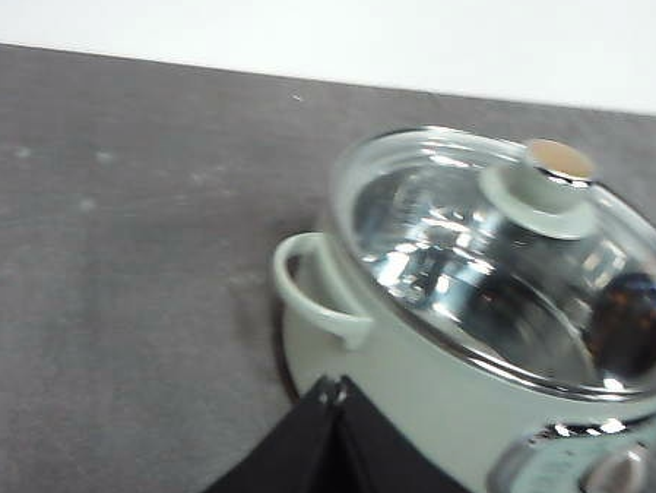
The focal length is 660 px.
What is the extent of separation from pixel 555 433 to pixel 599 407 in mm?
24

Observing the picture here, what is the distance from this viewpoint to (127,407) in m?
0.404

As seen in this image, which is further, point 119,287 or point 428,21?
point 428,21

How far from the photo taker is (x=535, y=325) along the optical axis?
0.498m

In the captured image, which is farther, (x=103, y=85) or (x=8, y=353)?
(x=103, y=85)

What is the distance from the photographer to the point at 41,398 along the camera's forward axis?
39.4cm

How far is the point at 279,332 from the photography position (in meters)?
0.483

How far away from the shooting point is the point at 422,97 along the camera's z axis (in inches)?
34.15

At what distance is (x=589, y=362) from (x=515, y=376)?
0.188m

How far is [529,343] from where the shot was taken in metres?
0.488

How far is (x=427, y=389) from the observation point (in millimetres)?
329

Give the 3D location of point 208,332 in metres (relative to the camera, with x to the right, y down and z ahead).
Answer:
(-0.084, 0.061, 0.466)

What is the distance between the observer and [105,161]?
590 mm

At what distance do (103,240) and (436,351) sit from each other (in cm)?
30.1

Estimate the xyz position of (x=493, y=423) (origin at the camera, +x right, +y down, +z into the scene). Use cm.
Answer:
(8.1, 8.7, 32.4)

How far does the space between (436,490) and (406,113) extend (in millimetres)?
760

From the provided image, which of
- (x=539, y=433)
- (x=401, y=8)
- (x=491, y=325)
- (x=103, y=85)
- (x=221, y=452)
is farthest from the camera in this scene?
(x=401, y=8)

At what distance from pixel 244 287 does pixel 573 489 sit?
27.2 centimetres

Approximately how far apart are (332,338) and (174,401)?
0.121 meters

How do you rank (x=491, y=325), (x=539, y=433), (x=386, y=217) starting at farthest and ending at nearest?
(x=491, y=325) → (x=386, y=217) → (x=539, y=433)

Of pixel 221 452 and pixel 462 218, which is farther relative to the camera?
pixel 462 218

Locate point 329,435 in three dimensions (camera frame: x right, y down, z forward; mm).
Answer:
(0, 31, 108)

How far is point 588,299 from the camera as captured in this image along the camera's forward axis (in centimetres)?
48.4
